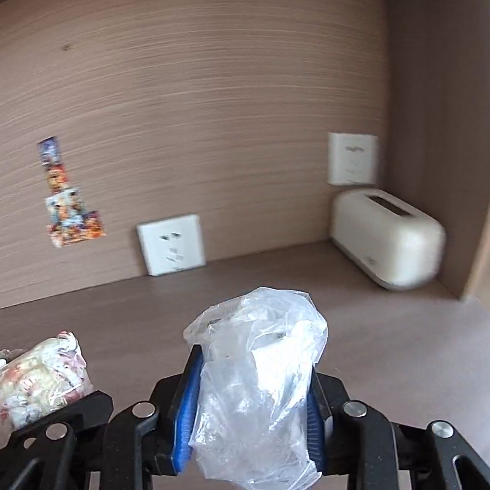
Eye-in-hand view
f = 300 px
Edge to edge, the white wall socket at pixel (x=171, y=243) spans 8.8cm.
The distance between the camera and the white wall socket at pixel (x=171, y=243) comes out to 41.8cm.
